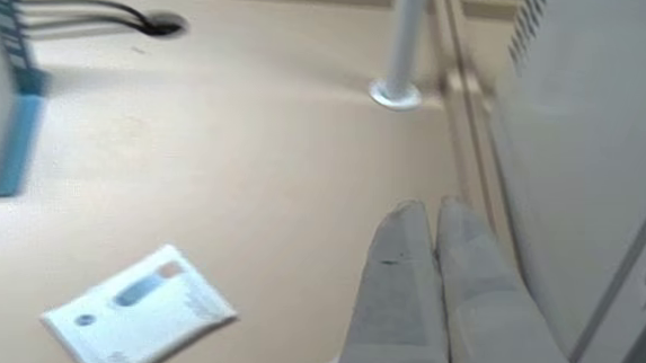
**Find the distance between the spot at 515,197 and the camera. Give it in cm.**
Close to 70.6 centimetres.

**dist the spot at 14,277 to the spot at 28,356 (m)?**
That's roughly 0.085 metres.

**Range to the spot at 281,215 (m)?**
0.712 metres from the camera.

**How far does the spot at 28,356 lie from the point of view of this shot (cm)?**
58.2 centimetres or so.

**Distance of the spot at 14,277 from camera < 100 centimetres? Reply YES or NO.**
YES

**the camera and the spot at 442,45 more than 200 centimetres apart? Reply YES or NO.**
NO

